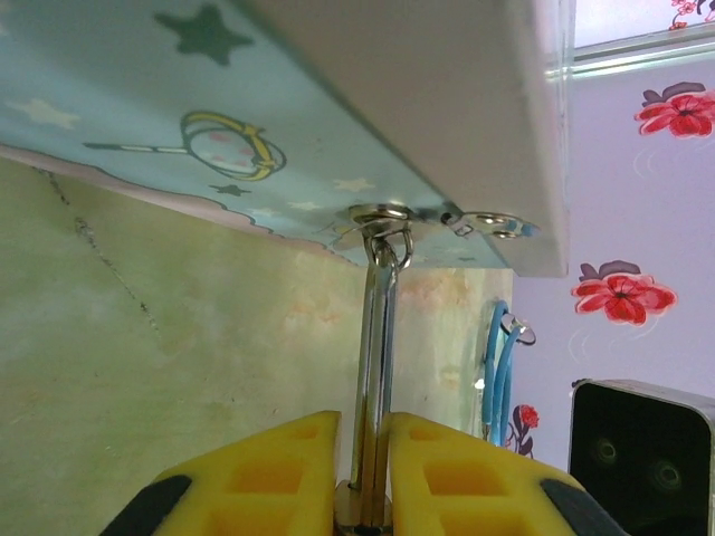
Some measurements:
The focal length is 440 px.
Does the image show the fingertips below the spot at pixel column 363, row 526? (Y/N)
N
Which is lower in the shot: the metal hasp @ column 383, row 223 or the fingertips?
the fingertips
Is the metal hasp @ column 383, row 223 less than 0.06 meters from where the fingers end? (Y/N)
Y
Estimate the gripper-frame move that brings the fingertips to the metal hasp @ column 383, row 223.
right: 0.004 meters, then up: 0.038 meters, then forward: 0.010 meters
